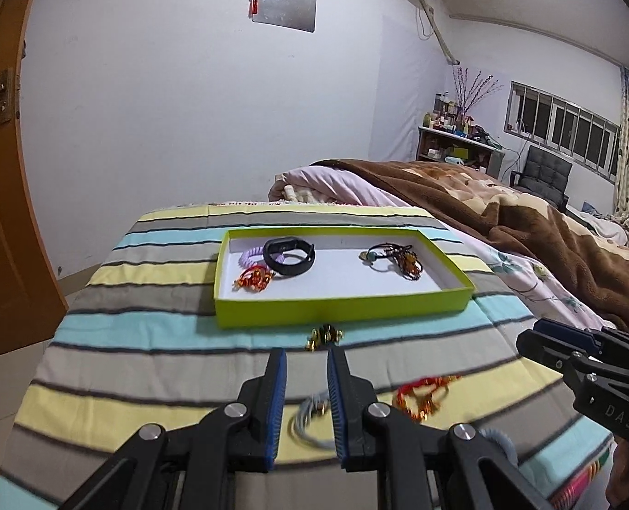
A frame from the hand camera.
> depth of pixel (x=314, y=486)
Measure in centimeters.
13 cm or so.
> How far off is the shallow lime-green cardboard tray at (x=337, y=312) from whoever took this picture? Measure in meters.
The camera is 0.26 m from the shallow lime-green cardboard tray at (x=337, y=312).
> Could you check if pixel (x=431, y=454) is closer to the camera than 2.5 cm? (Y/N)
N
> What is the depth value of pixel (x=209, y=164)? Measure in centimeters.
Pixel (x=209, y=164) sits about 127 cm away.
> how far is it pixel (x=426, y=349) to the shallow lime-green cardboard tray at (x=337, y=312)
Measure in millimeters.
My estimate is 94 mm.
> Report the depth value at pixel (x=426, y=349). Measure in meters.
0.24 m, roughly.
